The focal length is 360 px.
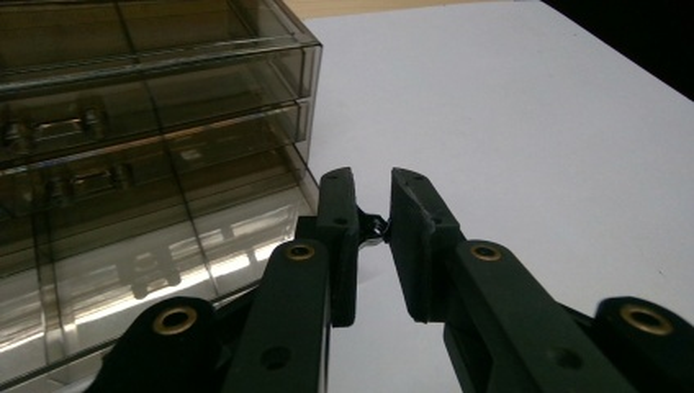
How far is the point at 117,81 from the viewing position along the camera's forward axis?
0.139 meters

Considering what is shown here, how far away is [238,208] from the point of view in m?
0.229

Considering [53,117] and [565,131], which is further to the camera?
[565,131]

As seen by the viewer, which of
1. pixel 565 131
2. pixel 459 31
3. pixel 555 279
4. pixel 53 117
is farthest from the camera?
pixel 459 31

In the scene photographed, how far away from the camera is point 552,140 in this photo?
0.332 m

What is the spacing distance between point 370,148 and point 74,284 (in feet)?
0.681

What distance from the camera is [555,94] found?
384mm

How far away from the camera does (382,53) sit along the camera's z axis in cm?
37.2

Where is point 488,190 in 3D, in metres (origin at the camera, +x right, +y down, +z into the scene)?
(0.111, -0.005, 0.278)

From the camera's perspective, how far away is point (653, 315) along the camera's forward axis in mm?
61

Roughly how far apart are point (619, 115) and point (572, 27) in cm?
20.0

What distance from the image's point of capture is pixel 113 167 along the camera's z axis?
166mm

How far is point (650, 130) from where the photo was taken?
0.373 m

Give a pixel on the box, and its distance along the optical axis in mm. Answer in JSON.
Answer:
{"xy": [123, 148], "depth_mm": 163}

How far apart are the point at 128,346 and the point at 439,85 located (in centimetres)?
35.1

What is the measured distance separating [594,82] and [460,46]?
165 mm

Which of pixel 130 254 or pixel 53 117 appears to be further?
pixel 130 254

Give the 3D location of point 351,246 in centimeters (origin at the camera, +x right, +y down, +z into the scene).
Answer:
(0.1, 1.2, 8.3)
